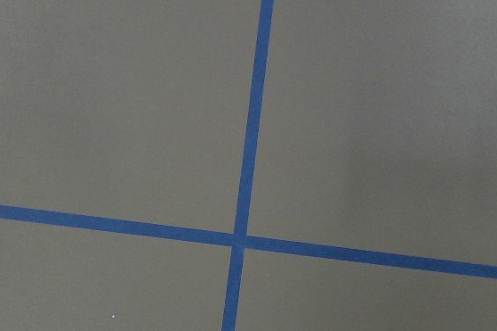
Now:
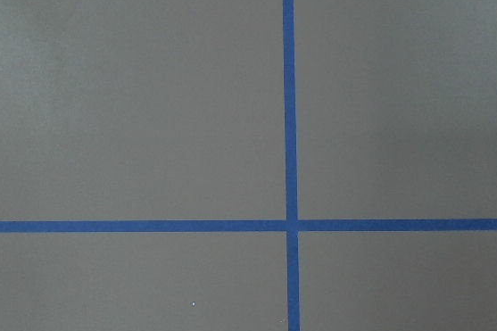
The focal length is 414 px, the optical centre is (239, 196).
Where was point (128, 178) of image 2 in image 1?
[56, 162]
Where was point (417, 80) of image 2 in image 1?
[397, 99]
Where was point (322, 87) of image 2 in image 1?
[294, 91]
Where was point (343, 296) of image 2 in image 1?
[284, 327]
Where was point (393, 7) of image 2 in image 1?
[384, 14]
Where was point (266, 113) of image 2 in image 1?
[227, 110]
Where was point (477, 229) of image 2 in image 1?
[436, 270]
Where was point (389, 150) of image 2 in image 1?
[356, 171]
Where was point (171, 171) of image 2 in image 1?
[109, 160]
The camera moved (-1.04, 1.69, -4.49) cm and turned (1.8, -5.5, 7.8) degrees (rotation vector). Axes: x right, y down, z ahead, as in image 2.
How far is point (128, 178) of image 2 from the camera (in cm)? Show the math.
Same point in image 1: (56, 162)
Lens distortion: small
Without the rotation = (56, 162) rotated by (-1.8, 5.5, -7.8) degrees = (100, 198)
Disparity in x = 100 − 128 = -28 px
Pixels from centre = 100 − 239 = -139 px
Depth = (focal length × move right − pixels from centre × move ahead) / disparity = (414 × (-1.04) − (-139) × (-4.49)) / (-28) = (-430.56 − 624.11) / (-28) = -1054.67 / (-28) = 37.7 cm
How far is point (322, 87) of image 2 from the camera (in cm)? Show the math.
Same point in image 1: (294, 91)
Lens distortion: small
Without the rotation = (294, 91) rotated by (-1.8, 5.5, -7.8) degrees = (320, 94)
Disparity in y = 94 − 87 = 7 px, too small to triangulate
Depth ≈ 37.2 cm
